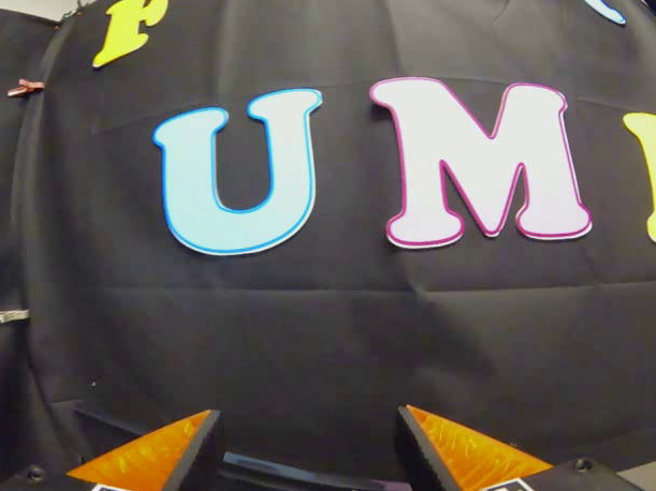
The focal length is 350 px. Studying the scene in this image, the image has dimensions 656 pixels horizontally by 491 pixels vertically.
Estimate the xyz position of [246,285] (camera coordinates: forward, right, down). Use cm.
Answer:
(56.0, -13.3, 7.4)

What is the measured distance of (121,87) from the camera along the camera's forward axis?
63.8 centimetres

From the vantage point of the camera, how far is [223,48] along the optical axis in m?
0.597

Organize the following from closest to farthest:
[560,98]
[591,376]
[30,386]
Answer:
[591,376] → [560,98] → [30,386]

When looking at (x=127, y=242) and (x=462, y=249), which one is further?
(x=127, y=242)

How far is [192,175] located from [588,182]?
691 mm

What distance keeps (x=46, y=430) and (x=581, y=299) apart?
124.7cm

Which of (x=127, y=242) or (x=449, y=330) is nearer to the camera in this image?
(x=449, y=330)

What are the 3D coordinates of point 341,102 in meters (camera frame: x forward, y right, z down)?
(0.547, 0.026, -0.277)

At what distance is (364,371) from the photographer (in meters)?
0.517

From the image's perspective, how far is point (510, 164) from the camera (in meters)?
0.493

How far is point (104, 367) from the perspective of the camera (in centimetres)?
61.4

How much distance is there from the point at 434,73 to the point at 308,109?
0.763ft

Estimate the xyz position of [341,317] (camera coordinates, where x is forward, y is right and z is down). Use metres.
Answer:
(0.529, 0.022, 0.127)

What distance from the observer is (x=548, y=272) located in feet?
1.556

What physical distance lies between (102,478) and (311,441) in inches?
21.71

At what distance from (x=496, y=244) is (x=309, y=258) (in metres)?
0.290

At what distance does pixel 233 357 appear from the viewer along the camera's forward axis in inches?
21.97

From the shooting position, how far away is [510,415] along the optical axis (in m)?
0.462

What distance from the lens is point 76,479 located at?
0.058m

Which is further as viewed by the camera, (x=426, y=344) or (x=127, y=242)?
(x=127, y=242)

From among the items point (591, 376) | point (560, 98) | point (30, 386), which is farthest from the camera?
point (30, 386)

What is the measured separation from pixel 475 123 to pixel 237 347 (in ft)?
1.906
